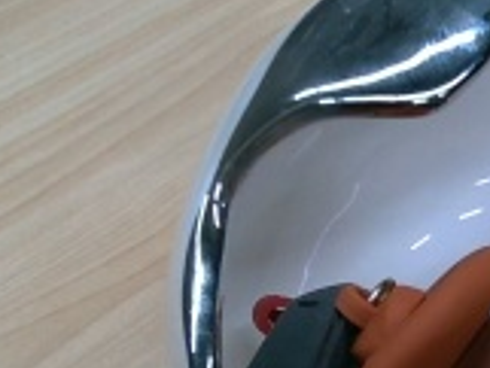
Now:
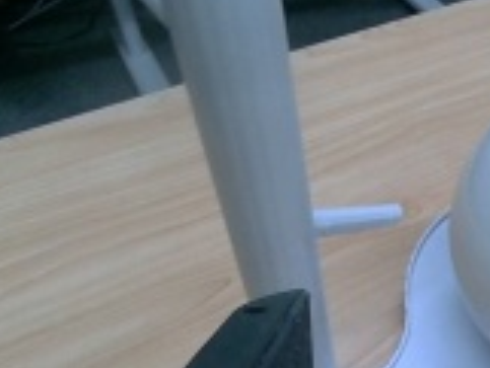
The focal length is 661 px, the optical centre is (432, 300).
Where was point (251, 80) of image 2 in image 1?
out of view
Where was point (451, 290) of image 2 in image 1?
out of view
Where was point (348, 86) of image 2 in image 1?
out of view
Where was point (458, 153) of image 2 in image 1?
hidden
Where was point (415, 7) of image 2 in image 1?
out of view
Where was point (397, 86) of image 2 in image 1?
out of view
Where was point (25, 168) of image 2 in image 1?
out of view
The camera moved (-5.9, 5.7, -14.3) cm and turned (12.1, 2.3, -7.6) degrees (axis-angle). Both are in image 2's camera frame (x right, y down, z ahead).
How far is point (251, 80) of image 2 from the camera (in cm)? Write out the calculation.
Match in image 1: out of view, so can't triangulate
Depth by eye ≈ 11.9 cm
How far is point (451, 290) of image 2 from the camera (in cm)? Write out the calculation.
Match in image 1: out of view, so can't triangulate
Depth by eye ≈ 31.2 cm
